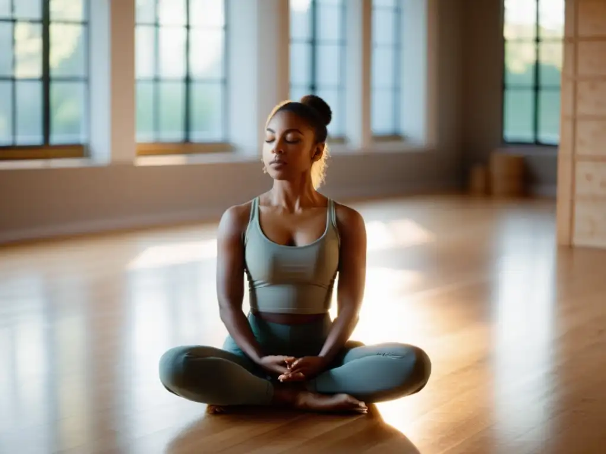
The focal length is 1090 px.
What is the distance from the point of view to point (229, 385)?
3.35 metres

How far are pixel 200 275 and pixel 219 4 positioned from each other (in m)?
4.37

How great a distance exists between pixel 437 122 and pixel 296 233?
9.43 metres

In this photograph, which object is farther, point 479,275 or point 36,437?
point 479,275

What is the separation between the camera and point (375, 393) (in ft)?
11.2

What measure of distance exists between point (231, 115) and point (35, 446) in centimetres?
742

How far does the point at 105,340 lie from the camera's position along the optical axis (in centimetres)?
461

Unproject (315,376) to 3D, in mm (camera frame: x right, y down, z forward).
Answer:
(39, 474, 3459)

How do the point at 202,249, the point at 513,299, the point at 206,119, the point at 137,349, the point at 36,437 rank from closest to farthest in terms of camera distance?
the point at 36,437
the point at 137,349
the point at 513,299
the point at 202,249
the point at 206,119

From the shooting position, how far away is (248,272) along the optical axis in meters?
3.54

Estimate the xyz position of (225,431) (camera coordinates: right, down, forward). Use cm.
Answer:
(-23, 61, 326)

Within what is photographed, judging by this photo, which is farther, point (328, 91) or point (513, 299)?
point (328, 91)

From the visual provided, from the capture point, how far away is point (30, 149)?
28.3ft

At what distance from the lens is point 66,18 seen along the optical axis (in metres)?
8.73

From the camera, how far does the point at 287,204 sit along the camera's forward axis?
358cm

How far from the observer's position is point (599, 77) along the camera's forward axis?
7.49 m

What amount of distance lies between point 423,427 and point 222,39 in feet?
24.2

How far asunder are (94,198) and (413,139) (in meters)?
4.96

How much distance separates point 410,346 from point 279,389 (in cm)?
45

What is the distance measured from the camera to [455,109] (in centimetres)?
1308

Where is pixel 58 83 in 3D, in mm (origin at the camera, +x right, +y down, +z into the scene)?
(-1960, -1152, 8750)

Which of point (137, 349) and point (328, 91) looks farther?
point (328, 91)

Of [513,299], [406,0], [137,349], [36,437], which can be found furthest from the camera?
[406,0]
